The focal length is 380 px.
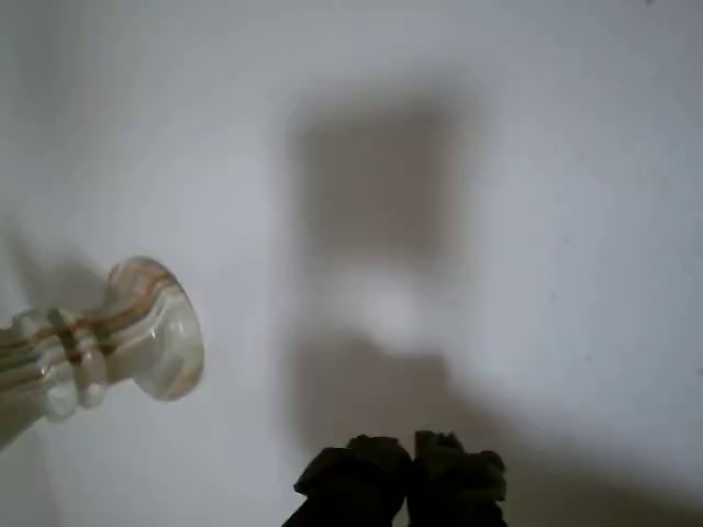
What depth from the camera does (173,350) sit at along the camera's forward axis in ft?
0.499

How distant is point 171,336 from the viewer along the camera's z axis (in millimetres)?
151

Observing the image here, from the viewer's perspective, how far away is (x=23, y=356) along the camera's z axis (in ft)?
0.402

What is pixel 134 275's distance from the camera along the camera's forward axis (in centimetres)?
15.8

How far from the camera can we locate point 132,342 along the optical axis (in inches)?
5.65

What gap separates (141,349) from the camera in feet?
0.480

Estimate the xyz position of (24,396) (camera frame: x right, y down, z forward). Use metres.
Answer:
(-0.094, 0.035, 0.121)

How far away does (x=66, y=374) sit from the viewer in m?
0.127

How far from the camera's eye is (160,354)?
0.497ft

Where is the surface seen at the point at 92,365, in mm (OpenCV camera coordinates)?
(-78, 26, 131)

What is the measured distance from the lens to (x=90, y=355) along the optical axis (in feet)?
0.430

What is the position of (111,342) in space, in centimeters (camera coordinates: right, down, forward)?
(-7.6, 1.9, 13.8)
